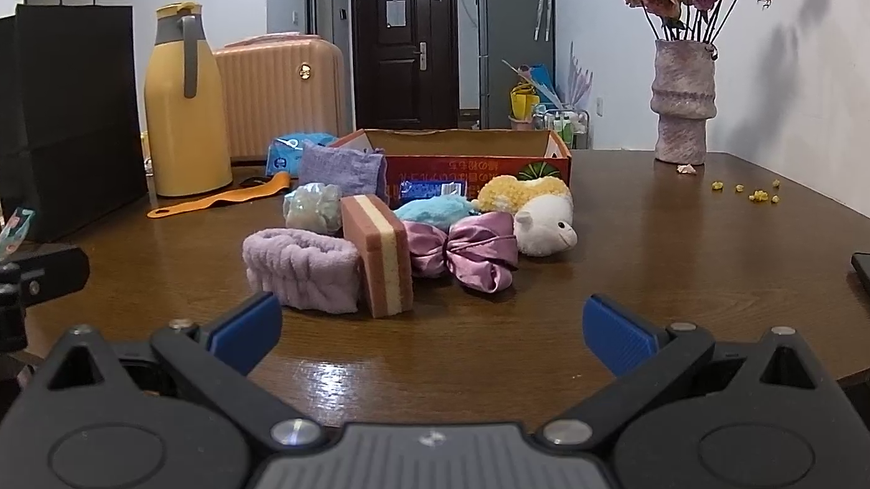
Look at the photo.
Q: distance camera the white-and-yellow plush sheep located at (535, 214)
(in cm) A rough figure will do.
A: It's about 43 cm away.
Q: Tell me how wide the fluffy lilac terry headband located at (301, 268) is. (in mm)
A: Probably around 61 mm.
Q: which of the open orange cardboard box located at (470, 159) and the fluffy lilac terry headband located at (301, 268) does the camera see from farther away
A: The open orange cardboard box is the more distant one.
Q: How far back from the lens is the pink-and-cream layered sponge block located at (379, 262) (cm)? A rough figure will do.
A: Estimated at 33 cm.
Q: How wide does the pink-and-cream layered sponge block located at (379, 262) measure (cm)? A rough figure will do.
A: Approximately 4 cm.
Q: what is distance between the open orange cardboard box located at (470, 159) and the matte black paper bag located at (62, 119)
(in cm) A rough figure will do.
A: About 57 cm, straight-line.
